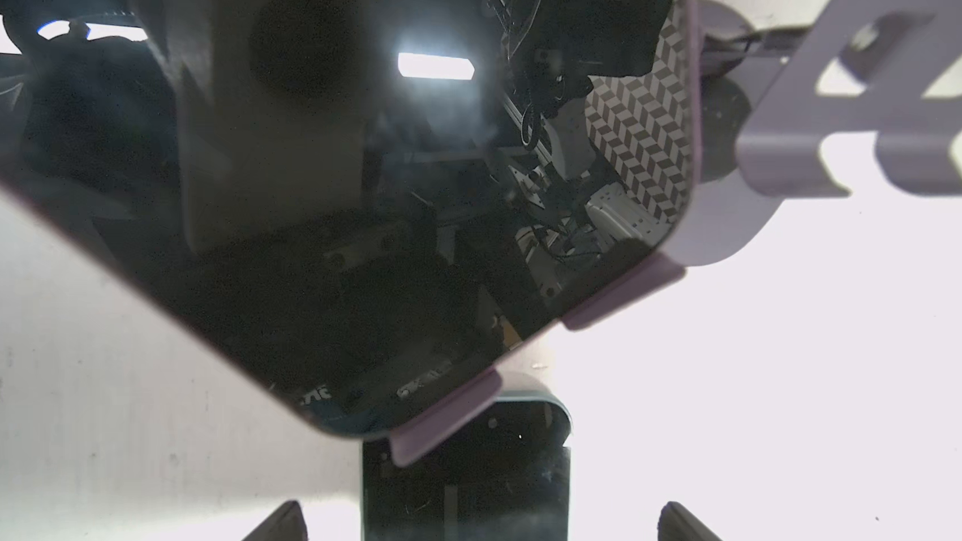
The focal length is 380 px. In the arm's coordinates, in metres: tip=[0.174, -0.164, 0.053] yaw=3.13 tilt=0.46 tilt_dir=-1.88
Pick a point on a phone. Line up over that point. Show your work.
Phone: pixel (464, 522)
Going straight down, the gripper lands at: (448, 444)
Offset right in the picture: about 0.005 m
Offset up in the picture: about -0.028 m
Picture right, in the arm's axes = (cos(yaw), sin(yaw)) = (cos(3.13), sin(3.13)) = (-1.000, 0.012)
Picture up, in the arm's axes = (-sin(yaw), cos(yaw)) = (-0.012, -1.000)
Move = offset right * picture right + offset up * picture up = 0.005 * (-1.000, 0.012) + (-0.028) * (-0.012, -1.000) = (-0.005, 0.028) m
Goal = tip + move = (0.174, -0.164) + (-0.005, 0.028) = (0.169, -0.136) m
Length of the move = sqrt((-0.005)^2 + 0.028^2) = 0.028 m
Already lined up (within 0.02 m)? 0.028 >= 0.02, so no
